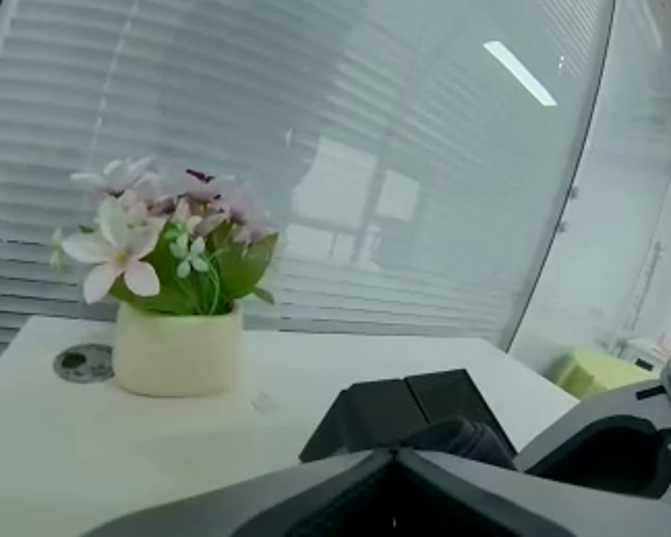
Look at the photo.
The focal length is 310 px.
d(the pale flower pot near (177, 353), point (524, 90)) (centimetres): 71
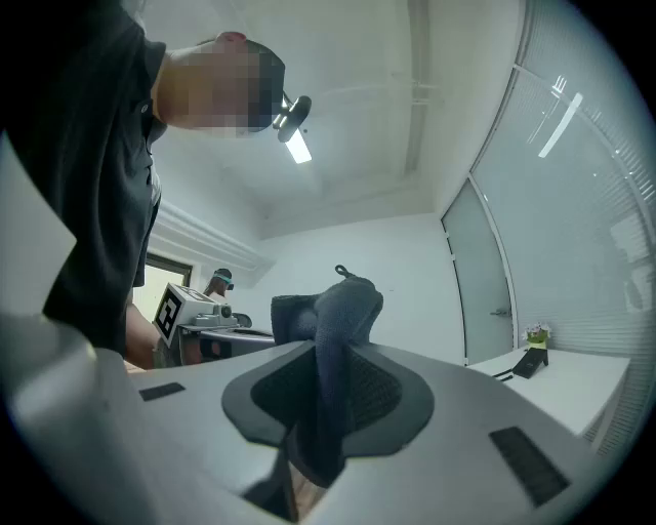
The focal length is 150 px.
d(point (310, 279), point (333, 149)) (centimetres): 202
